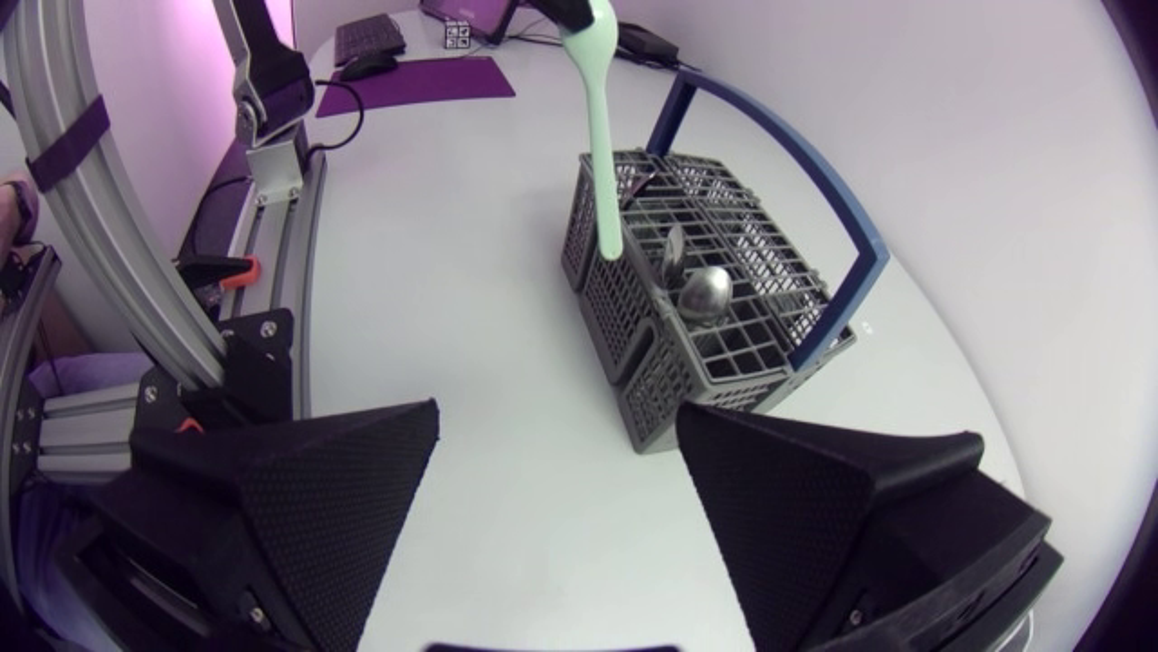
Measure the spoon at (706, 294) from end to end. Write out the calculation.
Physical span ≈ 3.3 cm
Edge pixels: (692, 322), (719, 269)
Span in the image = sqrt((719 - 692)^2 + (322 - 269)^2) = 59 px
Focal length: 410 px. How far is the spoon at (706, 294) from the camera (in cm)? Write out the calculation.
Distance = focal length * physical span / span in the image = 410 * 3.3 / 59 = 22.9 cm
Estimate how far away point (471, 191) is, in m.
0.46
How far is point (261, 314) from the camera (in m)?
0.26
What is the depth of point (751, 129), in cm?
77.2
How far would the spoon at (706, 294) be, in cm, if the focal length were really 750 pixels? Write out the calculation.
Distance = focal length * physical span / span in the image = 750 * 3.3 / 59 = 41.9 cm
